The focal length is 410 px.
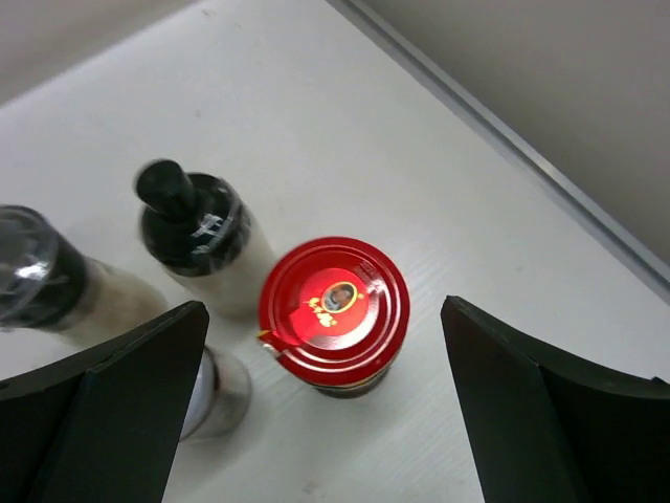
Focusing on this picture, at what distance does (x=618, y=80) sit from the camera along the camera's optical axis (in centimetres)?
29.8

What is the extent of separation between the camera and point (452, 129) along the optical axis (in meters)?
0.376

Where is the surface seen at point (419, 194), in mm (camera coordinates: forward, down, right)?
(351, -52, 70)

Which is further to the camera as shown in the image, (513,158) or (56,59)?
(56,59)

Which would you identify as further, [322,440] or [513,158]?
[513,158]

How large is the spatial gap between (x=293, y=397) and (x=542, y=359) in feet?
0.764

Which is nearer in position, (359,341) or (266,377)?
(359,341)

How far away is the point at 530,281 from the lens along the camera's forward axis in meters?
0.317

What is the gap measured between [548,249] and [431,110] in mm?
165

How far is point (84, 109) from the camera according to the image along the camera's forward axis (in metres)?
0.407

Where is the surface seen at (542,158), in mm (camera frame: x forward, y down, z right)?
(365, -86, 184)

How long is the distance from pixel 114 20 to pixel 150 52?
0.056m

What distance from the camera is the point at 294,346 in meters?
0.170

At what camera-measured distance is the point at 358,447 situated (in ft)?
0.913

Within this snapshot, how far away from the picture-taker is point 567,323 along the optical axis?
303mm

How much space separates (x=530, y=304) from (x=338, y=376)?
205mm

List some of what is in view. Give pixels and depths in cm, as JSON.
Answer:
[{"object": "red-capped jar", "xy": [335, 326], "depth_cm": 17.3}, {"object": "black-capped bottle", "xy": [195, 225], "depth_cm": 21.8}]

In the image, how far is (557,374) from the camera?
0.252 ft
